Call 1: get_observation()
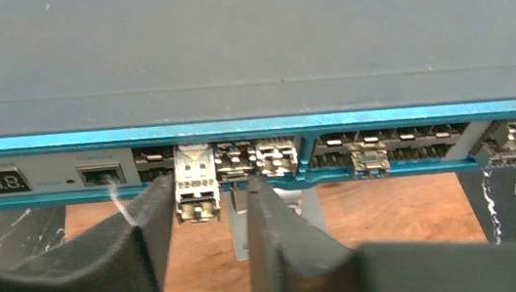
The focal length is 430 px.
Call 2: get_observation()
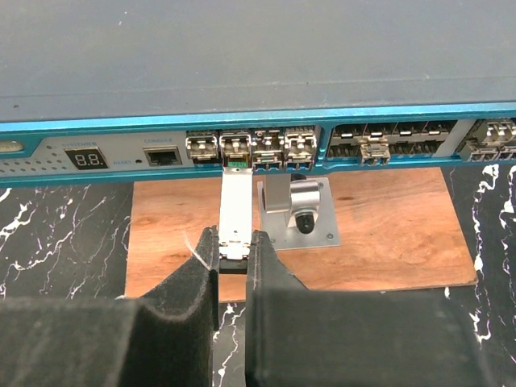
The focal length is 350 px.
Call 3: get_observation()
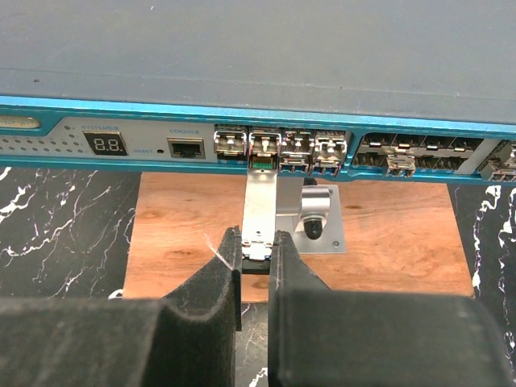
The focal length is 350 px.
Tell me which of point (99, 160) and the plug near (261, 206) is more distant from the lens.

point (99, 160)

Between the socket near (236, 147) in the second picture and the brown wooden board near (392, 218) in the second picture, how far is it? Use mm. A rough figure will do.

373 mm

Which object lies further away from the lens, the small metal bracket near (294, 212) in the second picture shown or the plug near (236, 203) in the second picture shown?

the small metal bracket

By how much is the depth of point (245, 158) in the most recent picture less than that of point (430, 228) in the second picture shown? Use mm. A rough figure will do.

298 mm

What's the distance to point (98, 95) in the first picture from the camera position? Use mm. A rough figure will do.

144 mm

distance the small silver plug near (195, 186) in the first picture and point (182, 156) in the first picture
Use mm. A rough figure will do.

14 mm

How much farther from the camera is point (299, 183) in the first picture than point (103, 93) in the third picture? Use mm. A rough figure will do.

26 mm

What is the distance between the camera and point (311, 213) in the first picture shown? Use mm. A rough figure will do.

461 mm

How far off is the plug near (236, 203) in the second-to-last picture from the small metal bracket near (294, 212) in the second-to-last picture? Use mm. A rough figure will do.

276 mm

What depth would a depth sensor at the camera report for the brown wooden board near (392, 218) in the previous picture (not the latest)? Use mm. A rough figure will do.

470 mm

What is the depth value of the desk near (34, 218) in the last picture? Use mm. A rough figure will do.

457 mm

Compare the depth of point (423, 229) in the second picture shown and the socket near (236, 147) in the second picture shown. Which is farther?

point (423, 229) in the second picture shown

